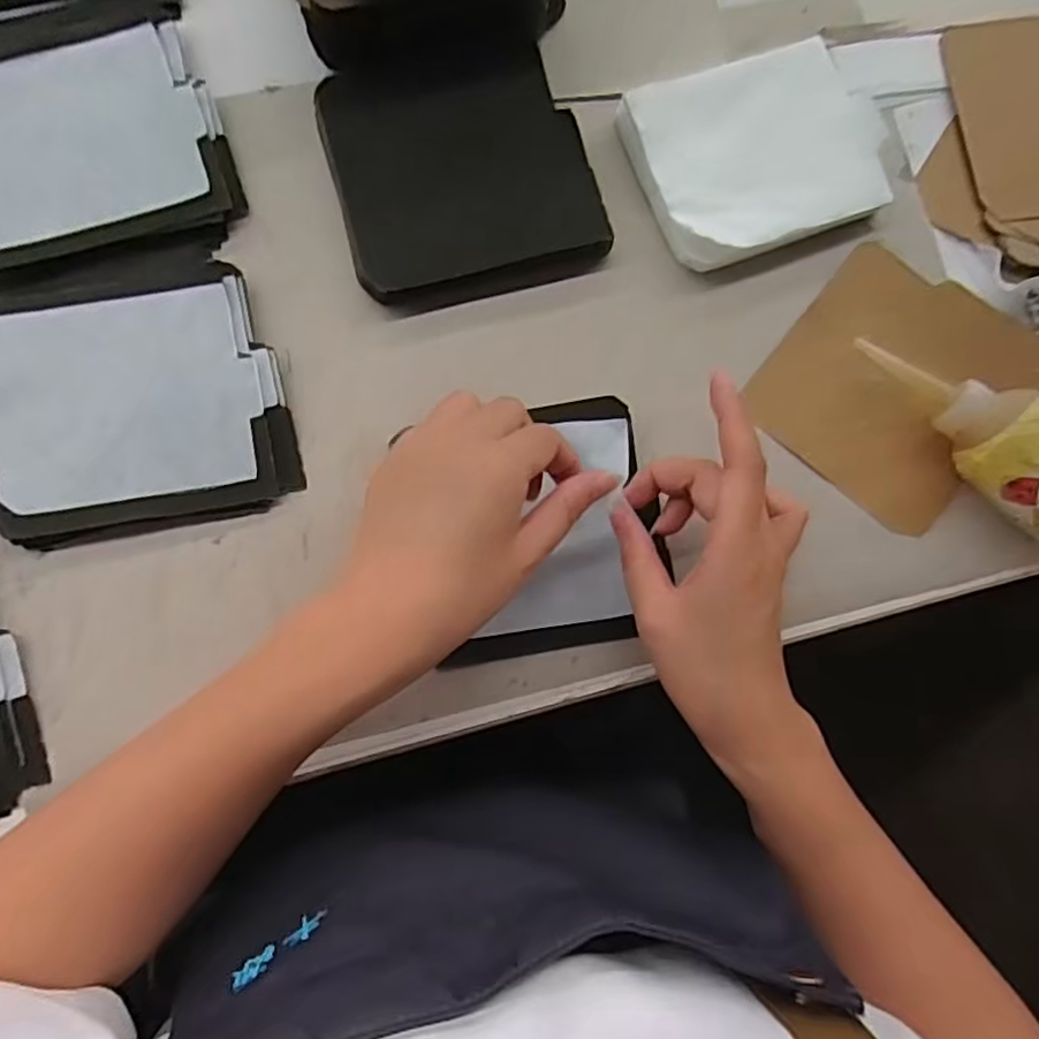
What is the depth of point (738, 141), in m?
0.398
